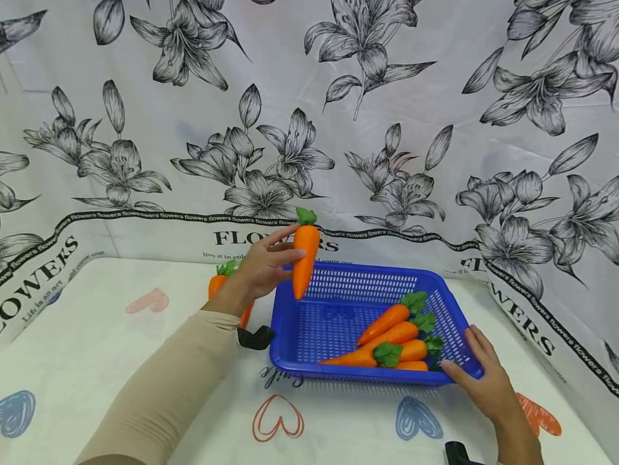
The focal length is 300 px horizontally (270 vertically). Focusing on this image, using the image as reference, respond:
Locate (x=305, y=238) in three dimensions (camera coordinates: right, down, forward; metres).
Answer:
(-0.007, 0.011, 0.486)

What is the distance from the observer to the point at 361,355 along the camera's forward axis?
52.2 cm

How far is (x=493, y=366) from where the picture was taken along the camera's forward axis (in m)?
0.47

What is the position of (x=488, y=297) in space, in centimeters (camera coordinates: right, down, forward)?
(44.5, 17.9, 76.2)

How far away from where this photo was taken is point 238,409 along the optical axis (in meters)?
0.47

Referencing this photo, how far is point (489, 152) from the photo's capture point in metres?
0.59

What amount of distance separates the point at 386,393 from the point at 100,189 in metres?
0.71

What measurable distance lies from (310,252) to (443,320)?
0.32m

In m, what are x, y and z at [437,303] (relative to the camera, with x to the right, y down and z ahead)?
(0.262, 0.161, 0.625)

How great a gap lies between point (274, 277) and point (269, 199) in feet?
0.81

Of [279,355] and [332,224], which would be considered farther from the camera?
[332,224]

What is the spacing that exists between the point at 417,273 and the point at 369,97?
0.41 metres

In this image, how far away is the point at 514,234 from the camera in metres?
0.61

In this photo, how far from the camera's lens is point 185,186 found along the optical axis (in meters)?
0.64

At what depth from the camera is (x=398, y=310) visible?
644mm

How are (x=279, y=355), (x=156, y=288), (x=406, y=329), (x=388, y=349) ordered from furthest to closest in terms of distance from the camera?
(x=156, y=288) > (x=406, y=329) > (x=388, y=349) > (x=279, y=355)

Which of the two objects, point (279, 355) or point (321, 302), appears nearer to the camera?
point (279, 355)

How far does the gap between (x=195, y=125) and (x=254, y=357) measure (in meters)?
0.48

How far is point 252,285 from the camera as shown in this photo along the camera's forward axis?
1.443 ft

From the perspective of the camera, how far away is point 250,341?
42.0cm

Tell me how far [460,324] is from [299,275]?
321 mm

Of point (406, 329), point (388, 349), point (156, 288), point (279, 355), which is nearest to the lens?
point (279, 355)

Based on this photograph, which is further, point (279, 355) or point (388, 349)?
point (388, 349)
